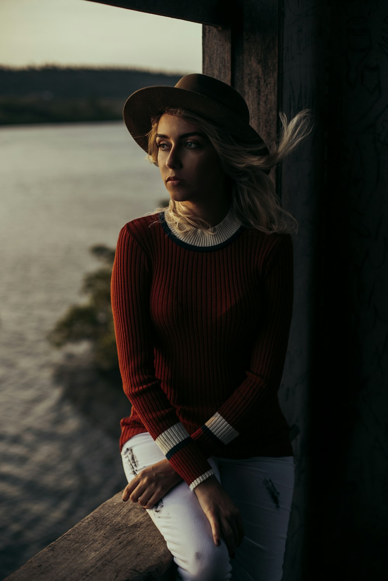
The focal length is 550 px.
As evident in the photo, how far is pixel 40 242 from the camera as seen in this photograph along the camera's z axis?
30594 millimetres

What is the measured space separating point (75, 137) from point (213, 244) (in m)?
45.4

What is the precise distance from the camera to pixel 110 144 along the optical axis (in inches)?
1583

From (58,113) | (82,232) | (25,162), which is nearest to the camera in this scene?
(58,113)

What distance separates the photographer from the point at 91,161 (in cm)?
4009

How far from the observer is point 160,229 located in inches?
58.4

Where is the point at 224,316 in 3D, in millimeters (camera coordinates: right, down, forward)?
(78, 68, 1424)

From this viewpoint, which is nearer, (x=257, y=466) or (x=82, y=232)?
(x=257, y=466)

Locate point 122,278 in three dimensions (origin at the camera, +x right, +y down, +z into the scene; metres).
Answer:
(-0.19, -0.03, 1.42)

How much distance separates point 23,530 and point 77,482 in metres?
2.23

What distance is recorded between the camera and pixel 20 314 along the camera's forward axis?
25438mm

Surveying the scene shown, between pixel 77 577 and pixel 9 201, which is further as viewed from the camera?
pixel 9 201

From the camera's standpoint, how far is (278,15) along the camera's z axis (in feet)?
5.42

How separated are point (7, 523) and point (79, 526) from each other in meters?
13.7

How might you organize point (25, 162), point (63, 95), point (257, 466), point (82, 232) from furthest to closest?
point (25, 162)
point (82, 232)
point (63, 95)
point (257, 466)

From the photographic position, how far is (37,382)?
2036 centimetres

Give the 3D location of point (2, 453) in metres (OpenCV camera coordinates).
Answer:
(-5.81, 4.96, 16.58)

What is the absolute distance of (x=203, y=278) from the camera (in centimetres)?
145

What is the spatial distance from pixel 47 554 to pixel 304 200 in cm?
138

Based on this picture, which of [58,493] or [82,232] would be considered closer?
[58,493]

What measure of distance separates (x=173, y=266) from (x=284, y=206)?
60 centimetres

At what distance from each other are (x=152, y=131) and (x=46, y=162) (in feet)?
127

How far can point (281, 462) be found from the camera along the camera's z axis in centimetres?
155
